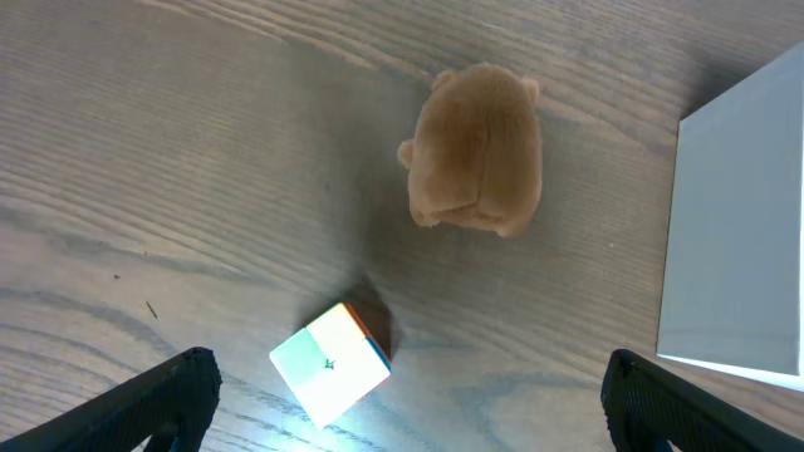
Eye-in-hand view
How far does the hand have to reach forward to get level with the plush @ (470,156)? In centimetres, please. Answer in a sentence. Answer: Along the tool axis, the plush @ (470,156) sits beyond the tool tip by 15 centimetres.
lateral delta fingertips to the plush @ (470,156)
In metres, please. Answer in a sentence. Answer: The off-center distance of the plush @ (470,156) from the gripper centerline is 0.04 metres to the right.
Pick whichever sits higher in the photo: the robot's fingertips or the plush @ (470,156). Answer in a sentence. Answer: The plush @ (470,156) is higher in the photo.
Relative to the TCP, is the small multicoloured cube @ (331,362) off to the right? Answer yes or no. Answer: No.
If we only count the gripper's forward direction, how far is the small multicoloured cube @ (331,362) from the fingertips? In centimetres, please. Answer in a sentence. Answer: For the fingertips to be even with the small multicoloured cube @ (331,362), the arm must advance 10 centimetres.
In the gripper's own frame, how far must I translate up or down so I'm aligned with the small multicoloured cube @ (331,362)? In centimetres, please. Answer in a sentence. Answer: The up/down offset of the small multicoloured cube @ (331,362) from the tool axis, in the gripper frame, is 9 centimetres down.
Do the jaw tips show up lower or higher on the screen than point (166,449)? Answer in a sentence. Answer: The jaw tips are higher in the 2D image.
